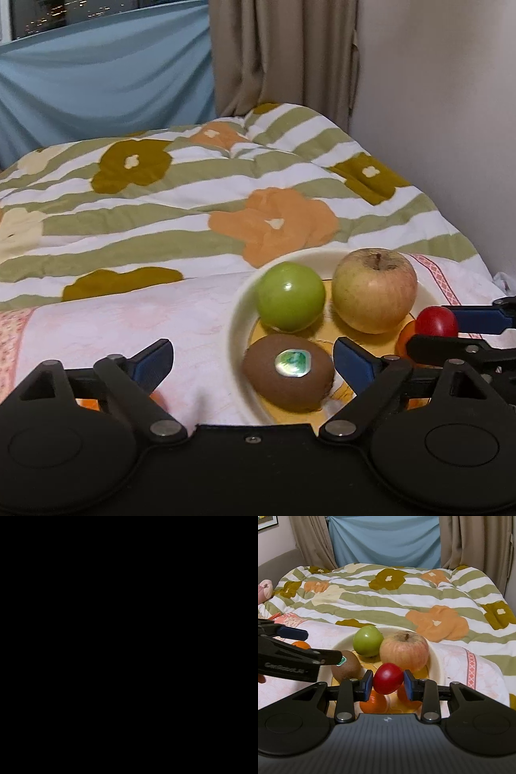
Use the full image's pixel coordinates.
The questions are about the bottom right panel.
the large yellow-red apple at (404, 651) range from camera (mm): 198
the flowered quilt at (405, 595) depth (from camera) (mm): 738
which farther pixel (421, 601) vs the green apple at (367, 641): pixel (421, 601)
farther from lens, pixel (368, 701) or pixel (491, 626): pixel (491, 626)
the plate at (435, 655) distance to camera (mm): 226
